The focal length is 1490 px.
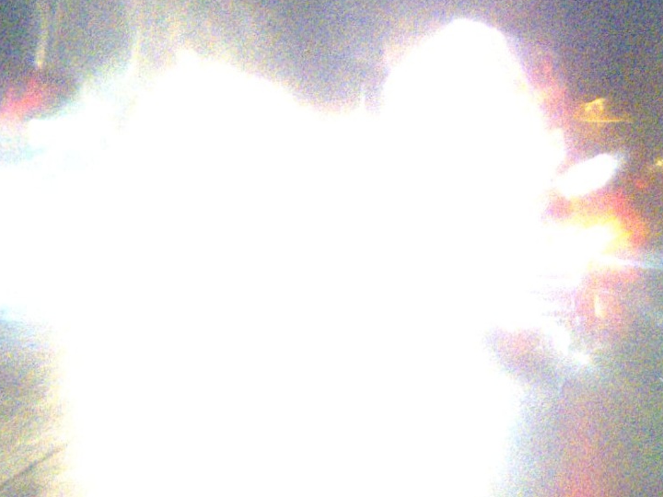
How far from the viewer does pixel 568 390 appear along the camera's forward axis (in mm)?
11717

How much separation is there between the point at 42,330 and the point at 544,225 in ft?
17.2

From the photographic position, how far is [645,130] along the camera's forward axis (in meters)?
64.7

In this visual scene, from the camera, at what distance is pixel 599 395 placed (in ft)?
34.3

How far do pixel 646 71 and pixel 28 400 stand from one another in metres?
56.6

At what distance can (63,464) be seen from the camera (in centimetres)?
836

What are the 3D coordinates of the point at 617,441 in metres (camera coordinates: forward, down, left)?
(8.62, 1.08, -1.67)

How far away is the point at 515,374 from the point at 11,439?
14.8ft

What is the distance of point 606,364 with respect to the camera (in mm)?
12095

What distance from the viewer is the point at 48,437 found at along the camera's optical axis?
29.7ft

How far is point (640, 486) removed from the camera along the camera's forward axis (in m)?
7.43

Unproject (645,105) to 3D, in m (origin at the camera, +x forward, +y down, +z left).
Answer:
(64.26, -5.98, -13.81)

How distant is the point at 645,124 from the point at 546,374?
54054 mm

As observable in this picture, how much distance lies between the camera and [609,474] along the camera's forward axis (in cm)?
765

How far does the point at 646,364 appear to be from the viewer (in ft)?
39.7

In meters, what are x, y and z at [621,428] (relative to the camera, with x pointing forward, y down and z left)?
(9.14, 1.07, -1.80)
